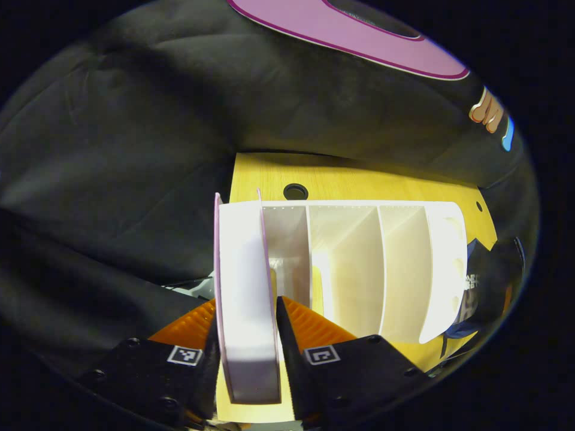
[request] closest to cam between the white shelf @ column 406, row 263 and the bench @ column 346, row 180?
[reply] It's the white shelf.
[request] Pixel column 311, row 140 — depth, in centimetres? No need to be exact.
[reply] Pixel column 311, row 140 sits about 33 centimetres away.
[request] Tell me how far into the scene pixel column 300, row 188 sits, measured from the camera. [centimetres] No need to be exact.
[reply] Maybe 40 centimetres.
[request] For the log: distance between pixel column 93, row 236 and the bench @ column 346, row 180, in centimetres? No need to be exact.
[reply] 55 centimetres
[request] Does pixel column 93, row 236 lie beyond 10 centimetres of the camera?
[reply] Yes
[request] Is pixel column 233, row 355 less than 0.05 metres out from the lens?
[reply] No
